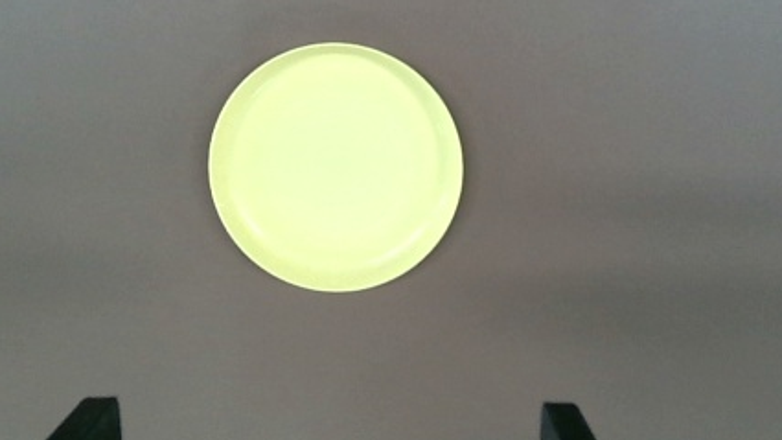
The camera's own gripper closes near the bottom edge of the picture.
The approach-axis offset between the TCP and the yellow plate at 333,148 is 36.6 cm.
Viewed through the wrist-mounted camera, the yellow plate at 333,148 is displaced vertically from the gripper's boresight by 2.7 cm up.
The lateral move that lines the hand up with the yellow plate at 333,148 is 2.4 cm left.
